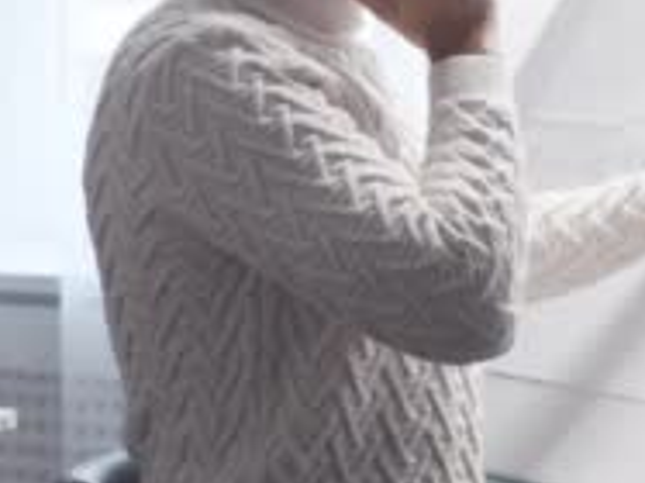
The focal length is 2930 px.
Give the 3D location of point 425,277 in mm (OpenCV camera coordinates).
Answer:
(66, 23, 1909)

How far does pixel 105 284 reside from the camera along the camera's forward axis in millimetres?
2077

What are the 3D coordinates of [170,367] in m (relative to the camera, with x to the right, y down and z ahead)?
(-0.10, 0.09, 2.02)

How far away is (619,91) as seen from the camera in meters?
2.45

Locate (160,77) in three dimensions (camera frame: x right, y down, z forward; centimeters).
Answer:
(-11, -11, 197)

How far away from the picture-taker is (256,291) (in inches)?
78.5

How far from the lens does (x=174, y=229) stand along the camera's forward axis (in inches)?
78.6

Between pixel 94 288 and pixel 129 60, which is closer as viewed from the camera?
pixel 129 60

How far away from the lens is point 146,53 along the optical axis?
78.5 inches

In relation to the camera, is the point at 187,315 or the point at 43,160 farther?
the point at 43,160

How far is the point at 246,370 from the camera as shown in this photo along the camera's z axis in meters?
2.00

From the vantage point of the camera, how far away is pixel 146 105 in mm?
1976

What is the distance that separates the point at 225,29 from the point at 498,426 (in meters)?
0.50

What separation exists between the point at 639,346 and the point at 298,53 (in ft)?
1.36

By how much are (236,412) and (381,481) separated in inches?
4.4

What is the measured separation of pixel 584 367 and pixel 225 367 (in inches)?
15.3

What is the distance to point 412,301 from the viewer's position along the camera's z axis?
1910 mm

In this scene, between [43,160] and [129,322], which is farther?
[43,160]

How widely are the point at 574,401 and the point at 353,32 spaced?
362mm

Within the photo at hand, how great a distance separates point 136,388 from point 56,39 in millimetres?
1725

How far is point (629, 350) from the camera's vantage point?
7.40ft
